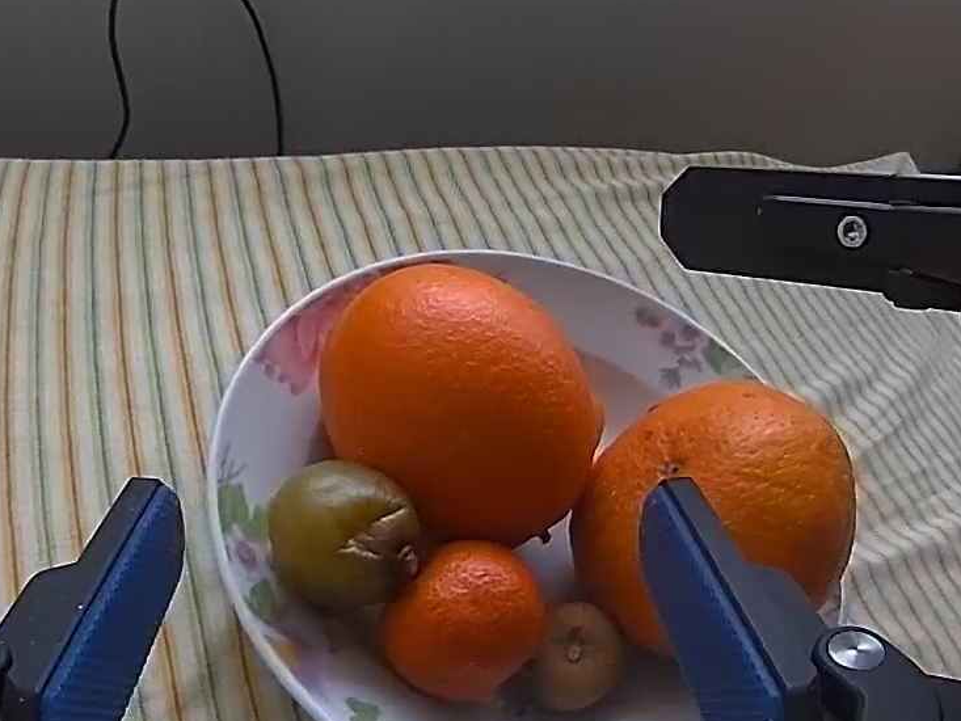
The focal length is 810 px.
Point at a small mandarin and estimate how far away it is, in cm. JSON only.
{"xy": [466, 620], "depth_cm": 15.7}
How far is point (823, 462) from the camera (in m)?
0.17
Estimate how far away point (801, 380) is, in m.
0.30
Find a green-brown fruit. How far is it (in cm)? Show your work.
Position in the image: (342, 535)
Edges: (275, 493), (405, 579)
Apparent size = sqrt((405 - 275)^2 + (579 - 493)^2) = 156 px
Real size: about 3.3 cm
Distance from the camera = focal length * real size / apparent size = 810 * 3.3 / 156 = 17.1 cm
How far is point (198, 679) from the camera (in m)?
0.17
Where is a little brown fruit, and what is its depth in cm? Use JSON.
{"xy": [574, 656], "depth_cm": 17.1}
